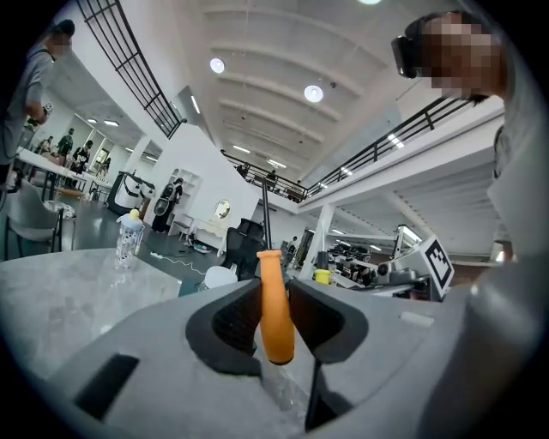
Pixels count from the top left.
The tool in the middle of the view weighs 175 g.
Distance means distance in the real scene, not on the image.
How far apart, point to point, are the spot at (196, 254) and the spot at (242, 135)?

6.39 meters

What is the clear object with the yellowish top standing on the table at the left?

It is a clear plastic bottle.

The spot at (196, 254) closer than the orange screwdriver handle located at (274, 318)? Reply YES or NO.

NO

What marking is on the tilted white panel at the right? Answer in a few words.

A black-and-white square marker

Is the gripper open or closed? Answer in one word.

Closed

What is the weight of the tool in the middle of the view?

The tool weighs 175 g.

Measure the straight-line distance from the orange screwdriver handle located at (274, 318) to the spot at (289, 167).

7.49 meters

